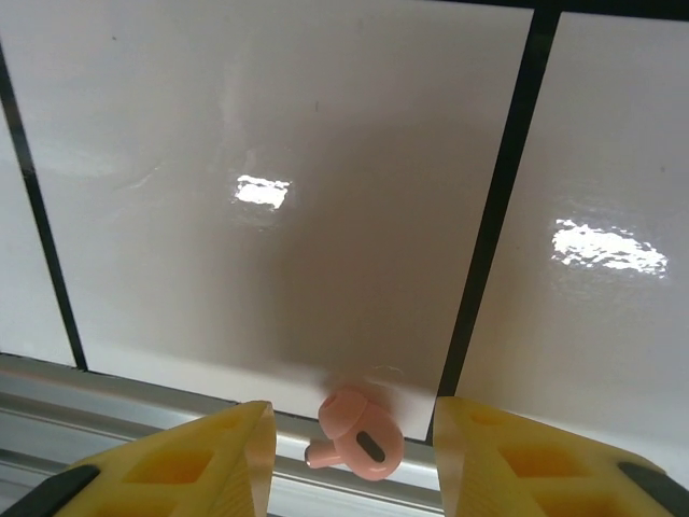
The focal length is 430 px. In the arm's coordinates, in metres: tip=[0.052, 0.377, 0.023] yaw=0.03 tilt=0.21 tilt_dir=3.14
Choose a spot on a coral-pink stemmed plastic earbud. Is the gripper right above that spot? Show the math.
Coral-pink stemmed plastic earbud: pixel (367, 441)
Spot straight below the gripper: (360, 391)
Gap right in the picture ≈ 0.003 m
Gap up in the picture ≈ -0.007 m
Picture right, in the arm's axes = (cos(yaw), sin(yaw)) = (cos(0.03), sin(0.03)) = (1.000, 0.030)
Picture up, in the arm's axes = (-sin(yaw), cos(yaw)) = (-0.030, 1.000)
Move = gap right × picture right + gap up × picture up = 0.003 × (1.000, 0.030) + (-0.007) × (-0.030, 1.000) = (0.003, -0.007) m
New position = tip + move = (0.052, 0.377) + (0.003, -0.007) = (0.055, 0.370) m
Length of the move = √(0.003² + (-0.007)²) = 0.008 m
Lined up (within 0.02 m)? 0.008 < 0.02, so yes
